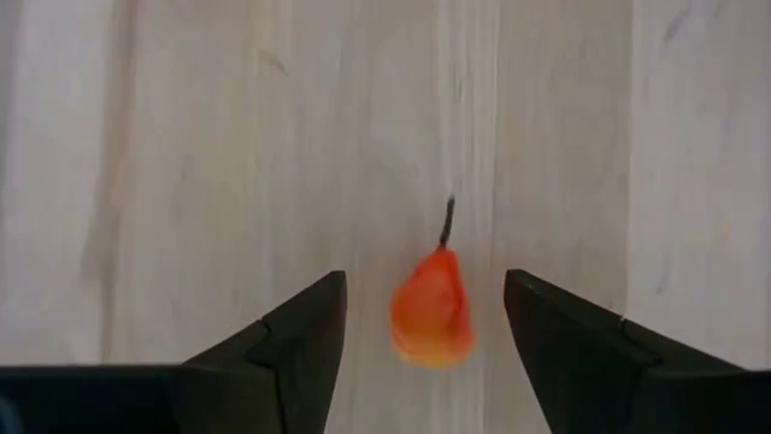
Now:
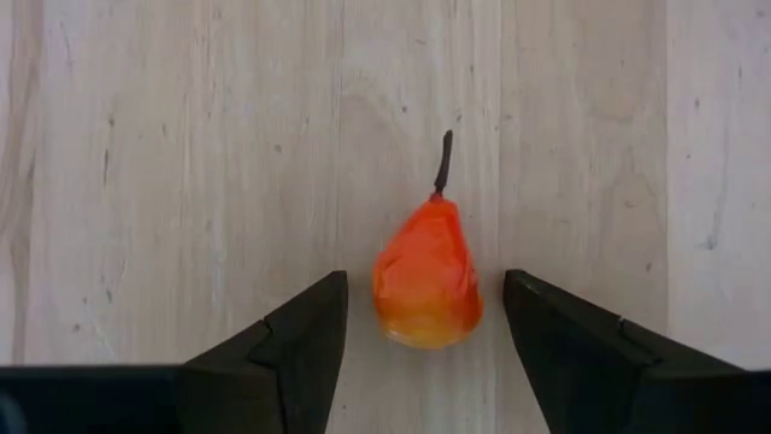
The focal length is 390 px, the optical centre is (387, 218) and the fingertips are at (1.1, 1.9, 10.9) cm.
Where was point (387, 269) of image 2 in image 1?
[400, 305]
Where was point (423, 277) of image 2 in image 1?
[429, 313]
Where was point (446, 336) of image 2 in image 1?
[446, 360]
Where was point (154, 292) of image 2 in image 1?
[215, 311]
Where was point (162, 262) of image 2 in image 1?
[221, 287]
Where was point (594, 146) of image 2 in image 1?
[568, 205]
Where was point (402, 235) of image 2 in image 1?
[413, 278]
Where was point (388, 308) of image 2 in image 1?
[401, 336]
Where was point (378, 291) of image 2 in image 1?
[394, 321]
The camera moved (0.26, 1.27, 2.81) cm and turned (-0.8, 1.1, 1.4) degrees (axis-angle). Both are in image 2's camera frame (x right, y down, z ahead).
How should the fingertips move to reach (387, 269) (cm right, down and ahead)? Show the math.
In image 1: (400, 305)
Lens distortion: small
With the camera's turn undone = (400, 305) rotated by (0.8, -1.1, -1.4) degrees = (395, 299)
Shift in y = 299 - 269 = 30 px
Pixels from centre = 299 - 218 = 81 px
Depth = (focal length * move down - pixels from centre * move ahead) / shift = (390 * 1.27 - 81 * 2.81) / 30 = (495.3 - 227.61) / 30 = 267.69 / 30 = 8.9 cm
Right of the camera = (x - centre x) * depth / focal length = (387 - 387) * 8.9 / 390 = 0.0 cm
Down from the camera = (y - centre y) * depth / focal length = (269 - 218) * 8.9 / 390 = 1.2 cm
Offset = (right, down, depth) - fingertips = (0.0, 1.2, 8.9) - (1.1, 1.9, 10.9) = (-1.1, -0.7, -2.0) cm
Would the fingertips close on that exact spot? maybe
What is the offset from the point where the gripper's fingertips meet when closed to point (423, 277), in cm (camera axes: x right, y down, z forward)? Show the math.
In image 1: (429, 313)
Lens distortion: small
With the camera's turn undone = (429, 313) rotated by (0.8, -1.1, -1.4) degrees = (424, 306)
Shift in y = 306 - 277 = 29 px
Pixels from centre = 306 - 218 = 88 px
Depth = (focal length * move down - pixels from centre * move ahead) / shift = (390 * 1.27 - 88 * 2.81) / 29 = (495.3 - 247.28) / 29 = 248.02 / 29 = 8.6 cm
Right of the camera = (x - centre x) * depth / focal length = (423 - 387) * 8.6 / 390 = 0.8 cm
Down from the camera = (y - centre y) * depth / focal length = (277 - 218) * 8.6 / 390 = 1.3 cm
Offset = (right, down, depth) - fingertips = (0.8, 1.3, 8.6) - (1.1, 1.9, 10.9) = (-0.3, -0.6, -2.3) cm
Would the fingertips close on that exact spot? maybe
